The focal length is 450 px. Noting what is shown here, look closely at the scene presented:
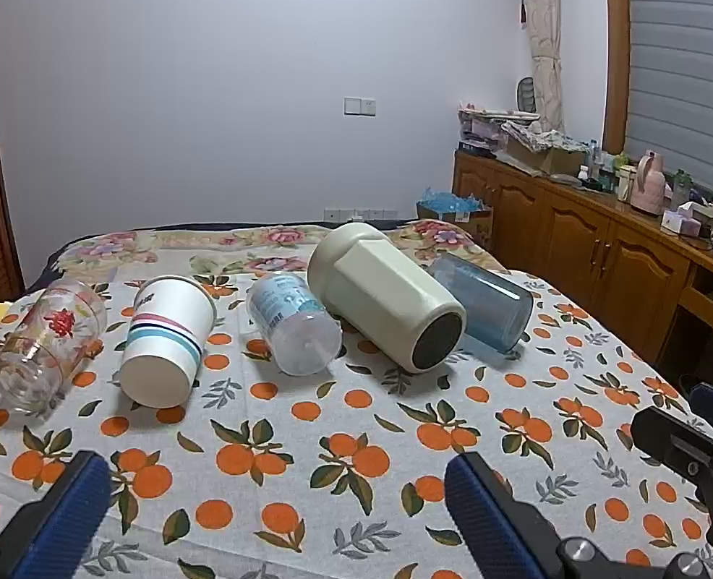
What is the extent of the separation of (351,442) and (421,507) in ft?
0.218

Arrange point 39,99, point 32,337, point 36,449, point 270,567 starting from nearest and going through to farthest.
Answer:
1. point 270,567
2. point 36,449
3. point 32,337
4. point 39,99

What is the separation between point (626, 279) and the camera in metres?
1.375

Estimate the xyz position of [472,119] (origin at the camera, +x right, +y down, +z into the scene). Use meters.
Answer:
(0.639, -0.901, 2.210)

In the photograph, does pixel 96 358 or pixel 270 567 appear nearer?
pixel 270 567

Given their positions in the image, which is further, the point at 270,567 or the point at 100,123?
the point at 100,123

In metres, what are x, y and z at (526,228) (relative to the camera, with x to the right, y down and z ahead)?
(0.763, -0.281, 1.882)

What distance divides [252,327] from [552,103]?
2199mm

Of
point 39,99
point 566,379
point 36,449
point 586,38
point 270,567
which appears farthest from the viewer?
point 586,38

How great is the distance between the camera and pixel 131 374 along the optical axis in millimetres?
266

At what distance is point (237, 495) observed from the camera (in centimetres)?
22.4

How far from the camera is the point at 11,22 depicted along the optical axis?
132.0cm

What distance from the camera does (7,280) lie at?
3.179ft

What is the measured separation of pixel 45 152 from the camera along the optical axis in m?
1.665

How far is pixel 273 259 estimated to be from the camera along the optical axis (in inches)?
49.24

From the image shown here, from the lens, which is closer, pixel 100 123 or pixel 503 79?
pixel 100 123

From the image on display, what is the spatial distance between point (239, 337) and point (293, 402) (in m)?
0.098

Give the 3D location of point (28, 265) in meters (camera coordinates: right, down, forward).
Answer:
(-1.661, -0.166, 1.848)

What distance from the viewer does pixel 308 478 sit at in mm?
244

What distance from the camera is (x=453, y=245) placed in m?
1.429

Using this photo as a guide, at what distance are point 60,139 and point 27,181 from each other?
0.268 m

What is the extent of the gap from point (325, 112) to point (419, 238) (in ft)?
3.178

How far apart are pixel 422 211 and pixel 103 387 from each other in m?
1.979
